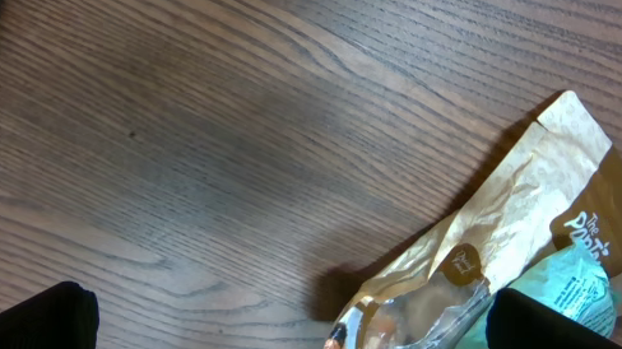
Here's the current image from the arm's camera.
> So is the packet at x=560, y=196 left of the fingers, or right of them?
Right.
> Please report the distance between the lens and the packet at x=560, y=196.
8.8 inches.
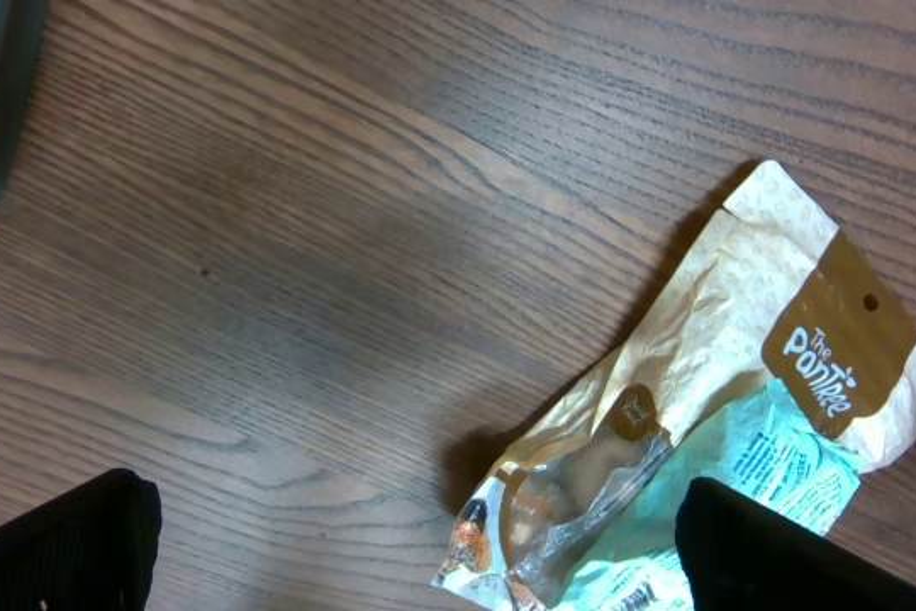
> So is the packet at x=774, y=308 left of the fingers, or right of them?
Right.
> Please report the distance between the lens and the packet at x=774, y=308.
8.6 inches.
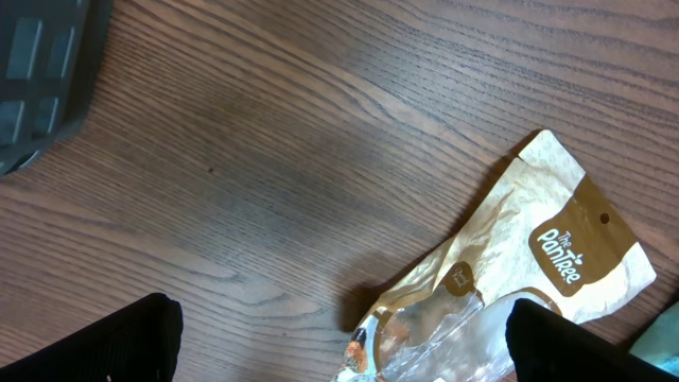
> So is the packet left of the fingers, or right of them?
Right.
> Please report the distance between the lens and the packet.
9.0 inches.
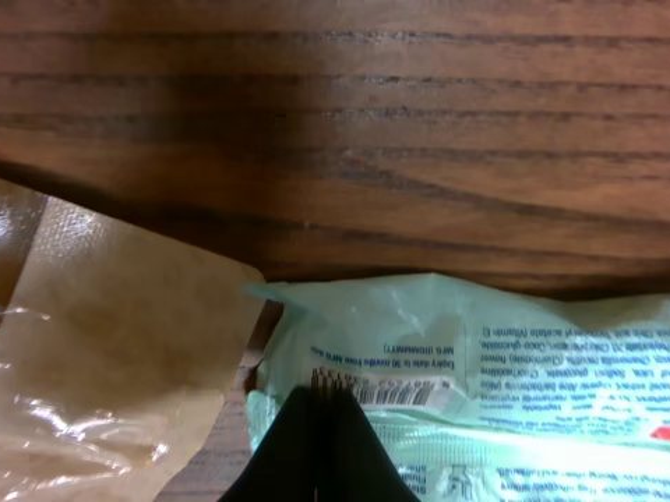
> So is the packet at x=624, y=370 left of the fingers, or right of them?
Right.
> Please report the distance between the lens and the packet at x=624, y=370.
3.5 inches.
